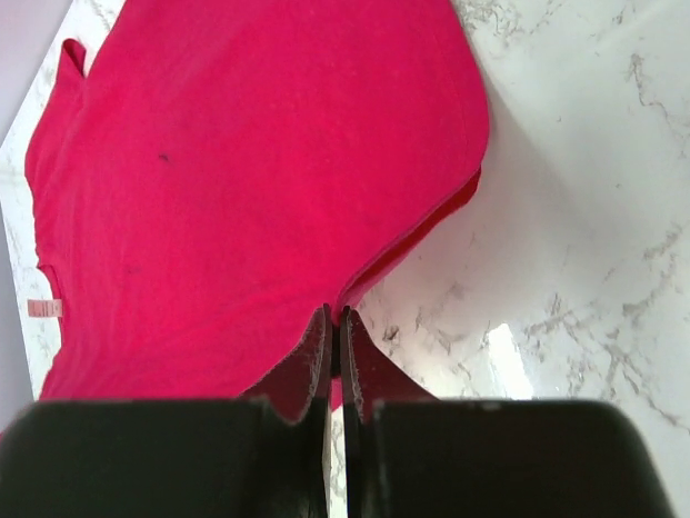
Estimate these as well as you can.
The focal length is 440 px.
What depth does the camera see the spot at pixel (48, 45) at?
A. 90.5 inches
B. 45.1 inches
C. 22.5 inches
C
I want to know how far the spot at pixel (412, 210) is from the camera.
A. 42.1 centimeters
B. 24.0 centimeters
B
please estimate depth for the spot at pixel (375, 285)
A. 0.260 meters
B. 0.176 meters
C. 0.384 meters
A
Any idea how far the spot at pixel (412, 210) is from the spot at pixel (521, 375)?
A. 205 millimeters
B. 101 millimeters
B
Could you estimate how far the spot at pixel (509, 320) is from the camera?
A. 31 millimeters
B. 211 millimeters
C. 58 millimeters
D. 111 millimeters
B
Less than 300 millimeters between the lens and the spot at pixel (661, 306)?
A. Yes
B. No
A
